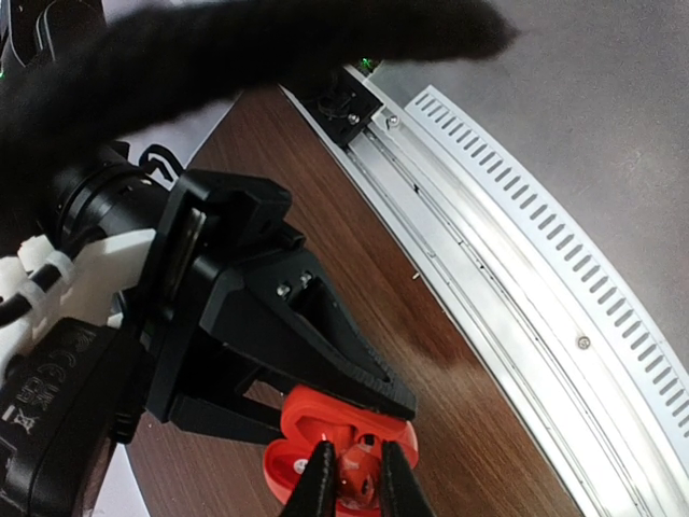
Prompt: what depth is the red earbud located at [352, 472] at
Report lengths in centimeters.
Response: 9.2

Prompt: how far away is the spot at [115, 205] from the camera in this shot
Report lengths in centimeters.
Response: 11.5

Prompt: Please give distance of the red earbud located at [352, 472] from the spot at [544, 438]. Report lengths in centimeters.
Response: 22.5

